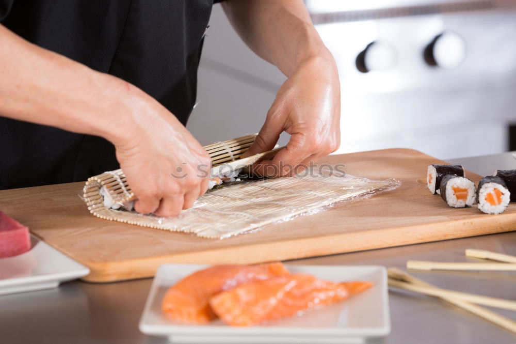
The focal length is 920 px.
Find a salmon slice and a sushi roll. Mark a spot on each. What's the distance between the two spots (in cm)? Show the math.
Salmon slice: pixel (279, 298), depth ≈ 65.0 cm
Sushi roll: pixel (493, 195), depth ≈ 85.0 cm
Gap in the image plane ≈ 21.4 cm
Depth gap = 85.0 − 65.0 = 20.0 cm
Distance = √(gap in the image plane² + depth gap²) = √(21.4² + 20.0²) = 29.3 cm
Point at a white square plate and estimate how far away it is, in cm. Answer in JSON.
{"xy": [286, 330], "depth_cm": 62.3}
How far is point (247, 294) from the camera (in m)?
0.65
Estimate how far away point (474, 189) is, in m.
0.87
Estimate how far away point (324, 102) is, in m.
0.99
